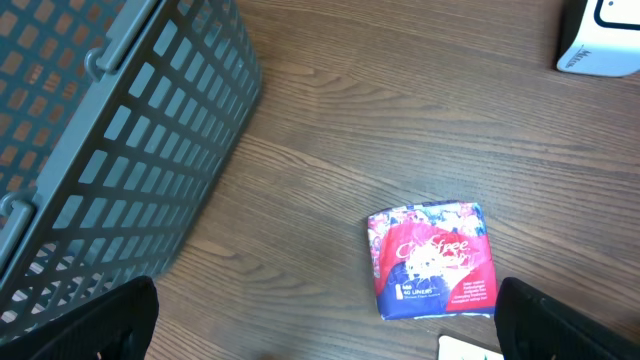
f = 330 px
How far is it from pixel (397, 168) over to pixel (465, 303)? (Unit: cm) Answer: My estimate is 18.0 centimetres.
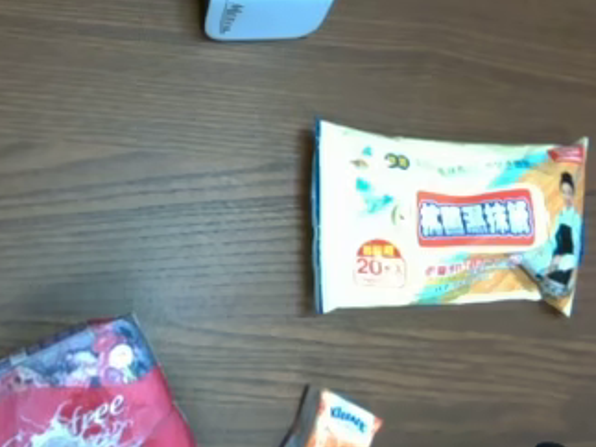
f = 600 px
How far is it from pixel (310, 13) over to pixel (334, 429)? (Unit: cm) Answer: My estimate is 29.1 centimetres.
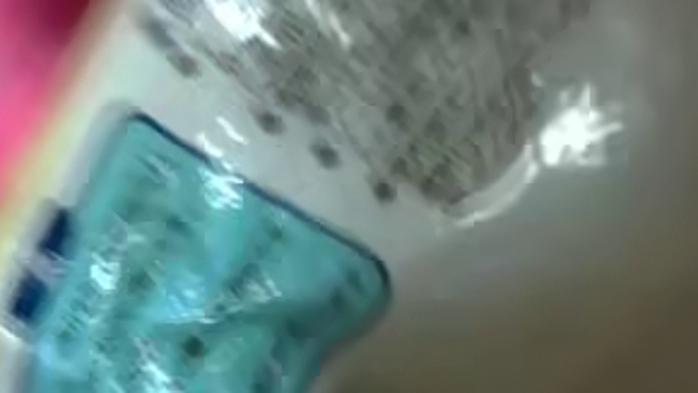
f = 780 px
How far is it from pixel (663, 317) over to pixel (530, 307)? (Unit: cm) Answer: My estimate is 1.9 centimetres.
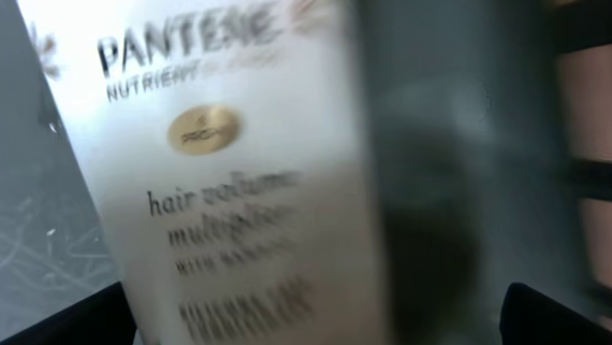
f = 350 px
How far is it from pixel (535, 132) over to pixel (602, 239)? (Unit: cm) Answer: My estimate is 5.6 centimetres.
